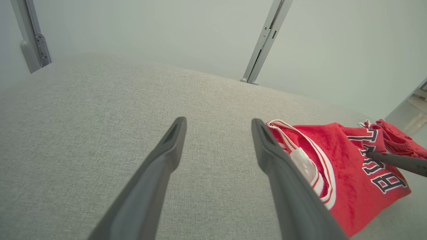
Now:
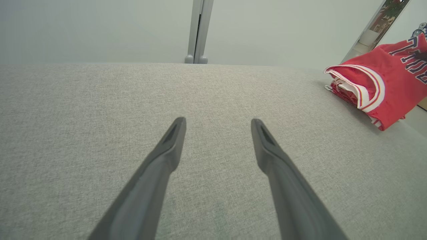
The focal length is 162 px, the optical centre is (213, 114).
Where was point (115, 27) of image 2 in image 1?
[197, 48]
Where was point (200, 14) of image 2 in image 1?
[261, 48]
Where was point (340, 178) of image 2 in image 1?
hidden
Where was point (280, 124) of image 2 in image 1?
hidden
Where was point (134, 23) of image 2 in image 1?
[210, 47]
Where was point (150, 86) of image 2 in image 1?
[224, 90]
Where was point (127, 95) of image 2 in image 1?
[211, 91]
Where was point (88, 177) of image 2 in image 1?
[195, 123]
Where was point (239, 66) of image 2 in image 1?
[285, 92]
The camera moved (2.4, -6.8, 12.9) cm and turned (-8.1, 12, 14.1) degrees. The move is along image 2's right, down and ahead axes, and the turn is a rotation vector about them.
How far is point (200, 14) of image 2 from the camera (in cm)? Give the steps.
Same point in image 1: (261, 48)
Lens distortion: small
Corrected for the turn = (261, 48) rotated by (8.1, -12, -14.1) degrees = (207, 16)
Parallax in x = 207 − 200 = 7 px, too small to triangulate
Depth by eye ≈ 62.4 cm
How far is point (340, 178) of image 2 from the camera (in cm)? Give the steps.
Same point in image 1: hidden, so can't triangulate
Depth by eye ≈ 21.2 cm
